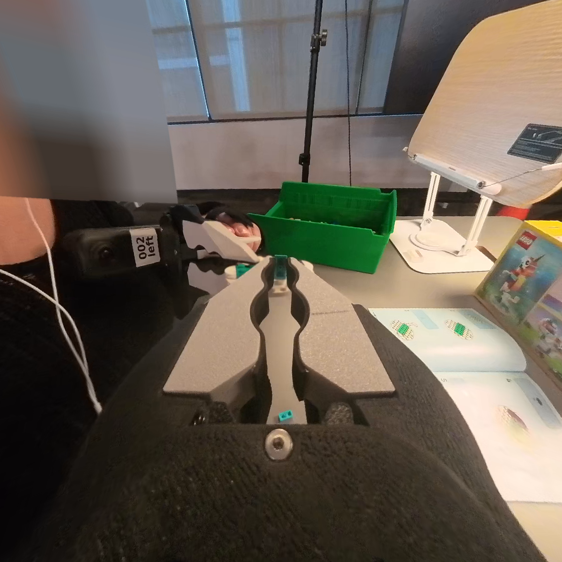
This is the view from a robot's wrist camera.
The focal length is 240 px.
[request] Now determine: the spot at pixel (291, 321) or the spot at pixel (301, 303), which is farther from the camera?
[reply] The spot at pixel (291, 321).
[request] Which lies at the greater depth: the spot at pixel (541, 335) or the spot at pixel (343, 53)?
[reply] The spot at pixel (343, 53).
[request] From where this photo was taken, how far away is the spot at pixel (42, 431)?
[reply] About 172 mm.
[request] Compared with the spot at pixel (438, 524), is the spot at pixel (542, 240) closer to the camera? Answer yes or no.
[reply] No.
